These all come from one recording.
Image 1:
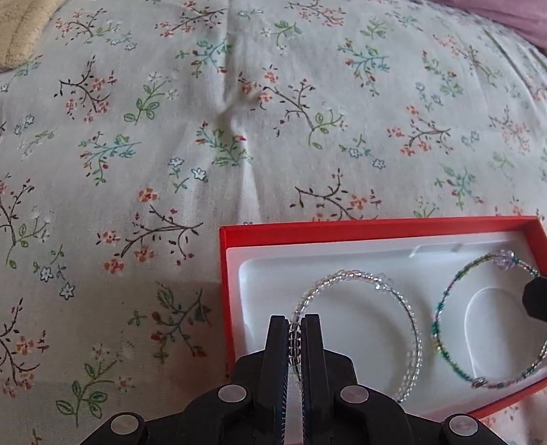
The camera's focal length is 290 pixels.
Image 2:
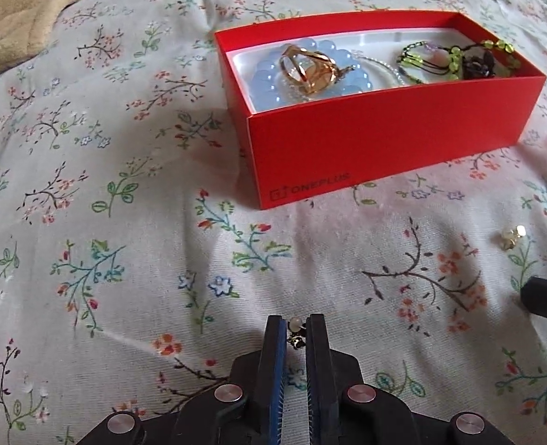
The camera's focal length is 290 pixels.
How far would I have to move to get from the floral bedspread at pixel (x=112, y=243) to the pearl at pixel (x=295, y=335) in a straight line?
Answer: about 10 cm
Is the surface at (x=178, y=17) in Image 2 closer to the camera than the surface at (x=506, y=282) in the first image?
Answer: nope
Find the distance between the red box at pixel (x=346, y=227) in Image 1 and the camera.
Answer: about 14 cm
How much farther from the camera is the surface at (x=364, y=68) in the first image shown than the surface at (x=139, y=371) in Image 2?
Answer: 14 cm
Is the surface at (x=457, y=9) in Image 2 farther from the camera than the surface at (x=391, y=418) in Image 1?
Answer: yep
